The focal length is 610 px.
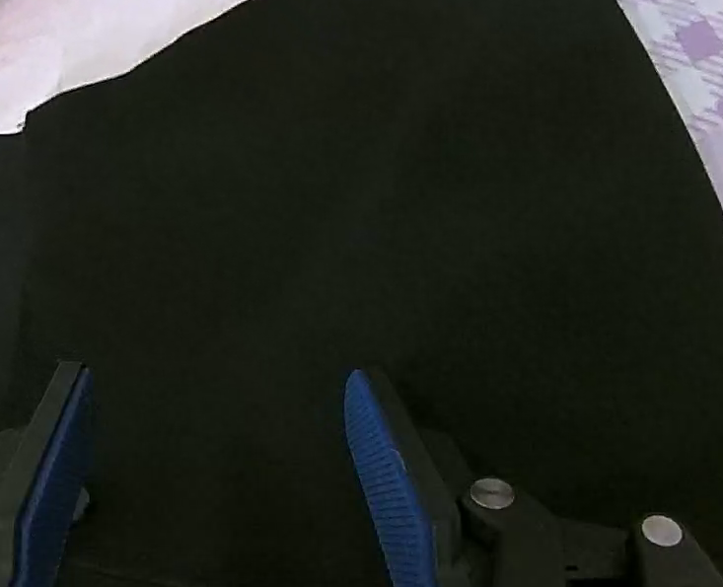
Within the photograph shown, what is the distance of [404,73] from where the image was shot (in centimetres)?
15.2

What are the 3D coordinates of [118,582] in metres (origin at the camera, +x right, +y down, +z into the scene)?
(-0.064, 0.085, 0.149)

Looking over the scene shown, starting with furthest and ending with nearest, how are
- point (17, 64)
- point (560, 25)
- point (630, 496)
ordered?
1. point (17, 64)
2. point (560, 25)
3. point (630, 496)

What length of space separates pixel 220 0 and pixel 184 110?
3.38 inches

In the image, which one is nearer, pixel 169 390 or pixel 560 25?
pixel 560 25

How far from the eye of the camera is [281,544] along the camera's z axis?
139 mm

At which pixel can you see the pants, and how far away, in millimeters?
(370,291), 146 millimeters

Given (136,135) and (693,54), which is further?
(136,135)

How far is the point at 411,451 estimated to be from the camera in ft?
0.31

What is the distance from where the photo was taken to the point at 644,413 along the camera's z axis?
0.372 ft

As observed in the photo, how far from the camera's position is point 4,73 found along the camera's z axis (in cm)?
33.7

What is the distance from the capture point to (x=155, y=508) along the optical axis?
156 millimetres

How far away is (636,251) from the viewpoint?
118mm

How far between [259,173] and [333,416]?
0.07 m

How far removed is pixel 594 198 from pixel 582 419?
0.04 meters

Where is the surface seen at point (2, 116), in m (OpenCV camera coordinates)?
(-0.218, -0.107, 0.314)

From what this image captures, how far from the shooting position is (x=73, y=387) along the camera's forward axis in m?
0.10

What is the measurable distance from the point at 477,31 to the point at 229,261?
0.09 meters
